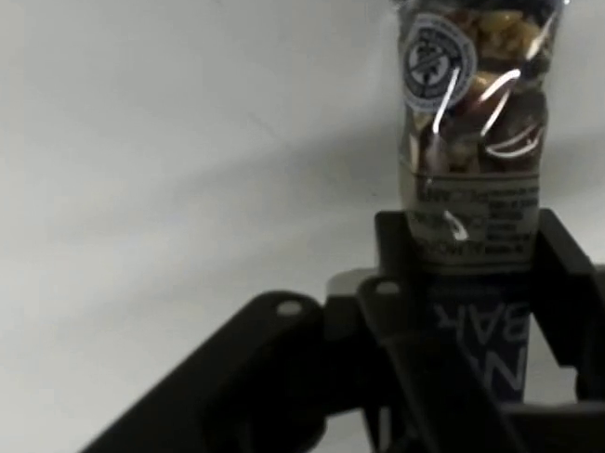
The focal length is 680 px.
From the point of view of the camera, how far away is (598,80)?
18.8 cm

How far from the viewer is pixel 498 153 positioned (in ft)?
0.459

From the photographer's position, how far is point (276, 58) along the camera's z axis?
5.90 inches

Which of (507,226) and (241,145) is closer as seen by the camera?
(507,226)

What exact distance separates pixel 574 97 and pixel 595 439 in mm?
129

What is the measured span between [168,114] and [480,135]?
0.070 meters

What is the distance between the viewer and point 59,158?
15.8 centimetres

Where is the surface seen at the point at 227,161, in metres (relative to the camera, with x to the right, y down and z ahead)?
(-0.019, -0.017, 0.173)

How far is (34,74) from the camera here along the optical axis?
13.8 cm

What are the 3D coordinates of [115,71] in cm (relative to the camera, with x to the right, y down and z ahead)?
(-3.9, -3.2, 14.3)

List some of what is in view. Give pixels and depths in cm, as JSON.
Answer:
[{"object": "white cabinet floor", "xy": [20, 161], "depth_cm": 15.5}, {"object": "wrapped nut bar", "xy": [484, 76], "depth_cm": 13.4}]

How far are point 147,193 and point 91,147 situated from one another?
0.021 m

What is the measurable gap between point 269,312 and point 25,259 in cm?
9.0

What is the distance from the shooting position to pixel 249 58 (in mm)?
148

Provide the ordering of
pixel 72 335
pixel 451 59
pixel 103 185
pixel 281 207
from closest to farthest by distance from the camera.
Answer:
pixel 451 59, pixel 103 185, pixel 281 207, pixel 72 335

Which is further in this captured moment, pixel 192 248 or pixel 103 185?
pixel 192 248

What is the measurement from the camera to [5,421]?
0.248 metres

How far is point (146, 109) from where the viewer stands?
0.500ft
